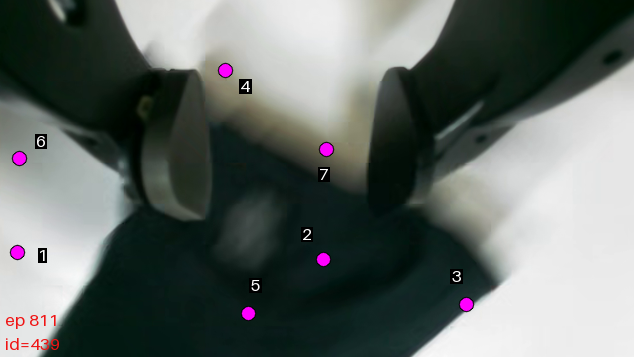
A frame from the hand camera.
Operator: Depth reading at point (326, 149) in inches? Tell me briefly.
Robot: The z-distance from the camera to point (326, 149) is 7.8 inches.
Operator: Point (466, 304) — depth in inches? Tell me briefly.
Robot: Along the camera's viewing axis, point (466, 304) is 8.7 inches out.
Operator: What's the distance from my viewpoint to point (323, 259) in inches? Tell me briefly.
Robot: Relative to the camera, point (323, 259) sits at a depth of 7.5 inches.
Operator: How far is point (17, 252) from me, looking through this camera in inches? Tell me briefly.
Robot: The distance between the lens and point (17, 252) is 8.1 inches.
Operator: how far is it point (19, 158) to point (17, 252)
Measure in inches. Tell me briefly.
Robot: From point (19, 158) to point (17, 252) it is 2.5 inches.
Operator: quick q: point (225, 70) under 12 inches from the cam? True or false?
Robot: true
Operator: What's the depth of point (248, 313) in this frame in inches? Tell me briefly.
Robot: Seen from the camera, point (248, 313) lies at a depth of 7.4 inches.
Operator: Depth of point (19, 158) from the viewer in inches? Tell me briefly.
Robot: The distance from the camera to point (19, 158) is 7.8 inches.
